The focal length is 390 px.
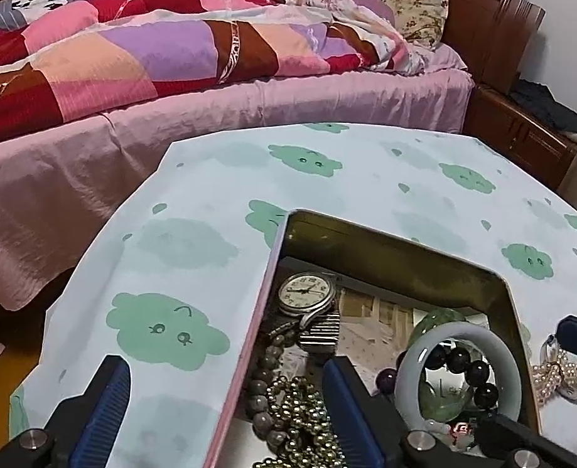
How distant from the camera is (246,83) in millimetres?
885

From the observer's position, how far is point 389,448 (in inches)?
2.92

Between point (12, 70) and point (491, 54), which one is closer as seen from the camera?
point (12, 70)

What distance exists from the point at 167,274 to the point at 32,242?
599 millimetres

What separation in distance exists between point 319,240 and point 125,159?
58.4 centimetres

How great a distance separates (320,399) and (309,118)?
0.885 metres

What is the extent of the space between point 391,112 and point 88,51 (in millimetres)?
902

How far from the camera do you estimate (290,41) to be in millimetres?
995

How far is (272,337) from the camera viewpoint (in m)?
0.190

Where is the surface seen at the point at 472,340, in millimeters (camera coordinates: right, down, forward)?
(95, 51, 175)

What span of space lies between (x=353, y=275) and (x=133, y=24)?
85.8cm

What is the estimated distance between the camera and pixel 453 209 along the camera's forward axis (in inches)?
13.60

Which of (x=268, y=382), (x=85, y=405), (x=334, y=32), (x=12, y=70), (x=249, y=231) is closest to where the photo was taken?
(x=85, y=405)

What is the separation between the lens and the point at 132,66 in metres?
0.689

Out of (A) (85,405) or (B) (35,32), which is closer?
(A) (85,405)

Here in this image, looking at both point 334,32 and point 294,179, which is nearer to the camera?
point 294,179

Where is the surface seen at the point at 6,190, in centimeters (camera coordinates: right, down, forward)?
(-49.6, -8.9, 55.4)

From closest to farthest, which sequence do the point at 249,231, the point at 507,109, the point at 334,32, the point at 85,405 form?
the point at 85,405 < the point at 249,231 < the point at 334,32 < the point at 507,109

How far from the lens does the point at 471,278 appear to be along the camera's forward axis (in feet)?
0.736

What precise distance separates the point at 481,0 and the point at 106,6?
157.1 cm

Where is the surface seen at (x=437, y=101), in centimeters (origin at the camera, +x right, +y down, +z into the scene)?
(58.2, -50.3, 134.0)

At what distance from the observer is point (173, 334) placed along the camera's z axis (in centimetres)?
18.6

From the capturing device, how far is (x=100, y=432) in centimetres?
7.6
